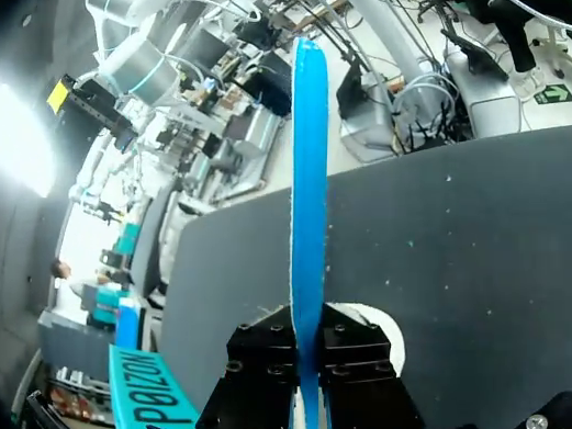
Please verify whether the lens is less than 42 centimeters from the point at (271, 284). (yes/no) Yes.
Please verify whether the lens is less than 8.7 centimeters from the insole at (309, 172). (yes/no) Yes.
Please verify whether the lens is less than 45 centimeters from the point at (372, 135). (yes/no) No.
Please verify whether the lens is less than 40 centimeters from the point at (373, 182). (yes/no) Yes.
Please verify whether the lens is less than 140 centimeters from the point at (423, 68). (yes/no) Yes.
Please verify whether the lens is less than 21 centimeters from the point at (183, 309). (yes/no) No.
